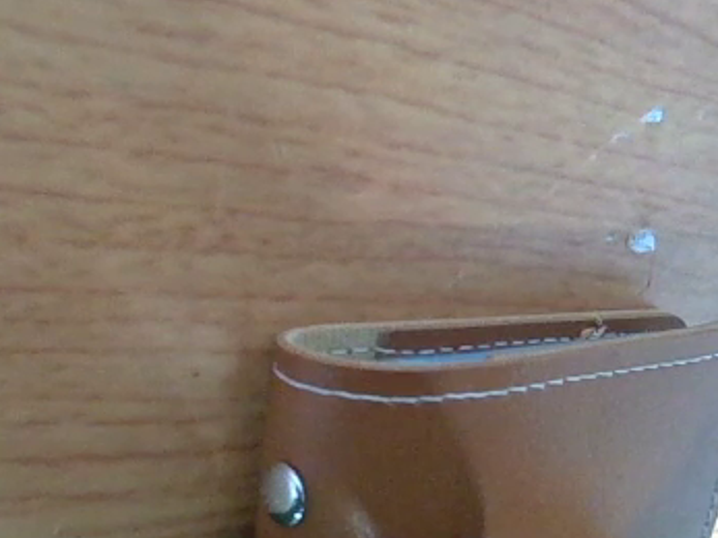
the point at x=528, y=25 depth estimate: 3.8 inches
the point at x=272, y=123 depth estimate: 3.2 inches
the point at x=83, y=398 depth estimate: 3.1 inches
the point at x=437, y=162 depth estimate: 3.7 inches
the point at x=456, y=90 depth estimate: 3.6 inches
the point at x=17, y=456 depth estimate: 3.0 inches
